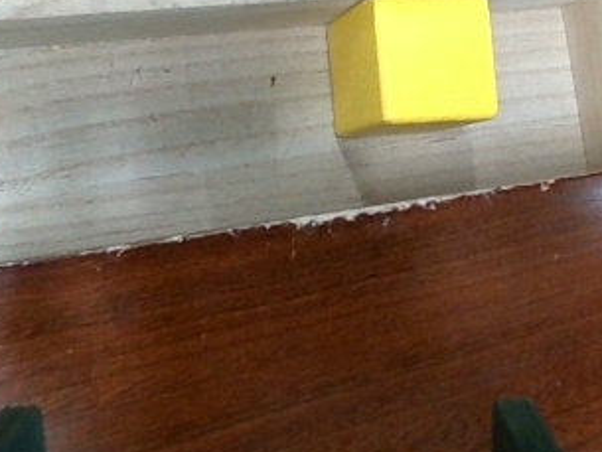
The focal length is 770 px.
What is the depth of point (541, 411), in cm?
25.3
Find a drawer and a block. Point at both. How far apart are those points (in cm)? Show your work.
Drawer: pixel (109, 145), depth: about 29.5 cm
Block: pixel (413, 62), depth: about 28.5 cm
Difference across the image: about 11.9 cm
Depth difference = 29.5 - 28.5 = 1.0 cm
Total distance = sqrt(difference across the image^2 + depth difference^2) = sqrt(11.9^2 + 1.0^2) = 11.9 cm
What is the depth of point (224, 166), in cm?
30.9
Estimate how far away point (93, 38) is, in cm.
29.0
